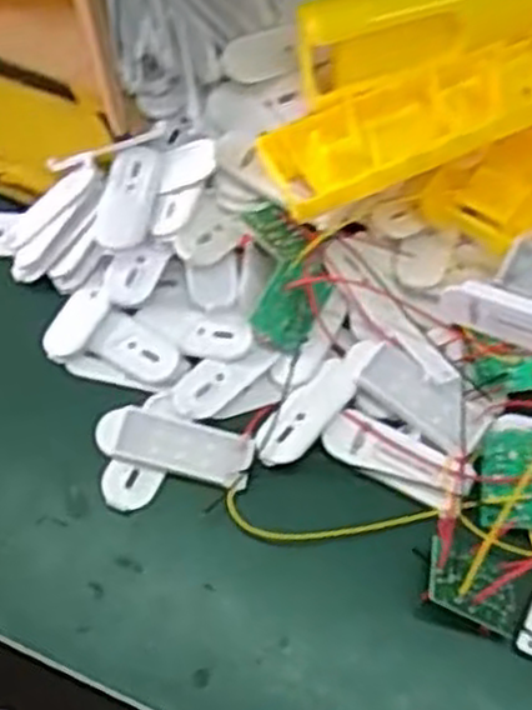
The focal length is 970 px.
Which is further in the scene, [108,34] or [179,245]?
[108,34]

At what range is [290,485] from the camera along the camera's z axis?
35.7cm

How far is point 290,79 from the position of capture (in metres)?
0.385

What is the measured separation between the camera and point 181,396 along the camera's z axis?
0.368m

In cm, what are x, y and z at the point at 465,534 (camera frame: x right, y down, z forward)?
(7.1, 6.4, 34.0)

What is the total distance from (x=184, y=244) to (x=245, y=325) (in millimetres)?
39

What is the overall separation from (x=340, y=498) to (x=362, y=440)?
2.3 centimetres

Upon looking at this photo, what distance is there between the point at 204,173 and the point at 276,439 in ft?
0.352

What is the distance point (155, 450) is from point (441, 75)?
0.180 meters

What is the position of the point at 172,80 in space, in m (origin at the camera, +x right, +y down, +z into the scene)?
(-0.038, -0.113, 0.403)

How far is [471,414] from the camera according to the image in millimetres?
357

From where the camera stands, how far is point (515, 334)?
1.153 ft

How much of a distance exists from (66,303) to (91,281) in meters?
0.014

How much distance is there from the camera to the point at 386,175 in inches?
13.83

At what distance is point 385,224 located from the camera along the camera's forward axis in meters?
0.383

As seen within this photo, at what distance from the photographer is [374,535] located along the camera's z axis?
348mm

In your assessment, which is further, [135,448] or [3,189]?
[3,189]

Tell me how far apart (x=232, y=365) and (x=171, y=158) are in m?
0.086

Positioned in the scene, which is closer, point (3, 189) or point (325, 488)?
point (325, 488)

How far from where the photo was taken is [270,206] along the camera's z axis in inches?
14.90

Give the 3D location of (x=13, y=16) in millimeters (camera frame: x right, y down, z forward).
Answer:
(-114, -152, 443)
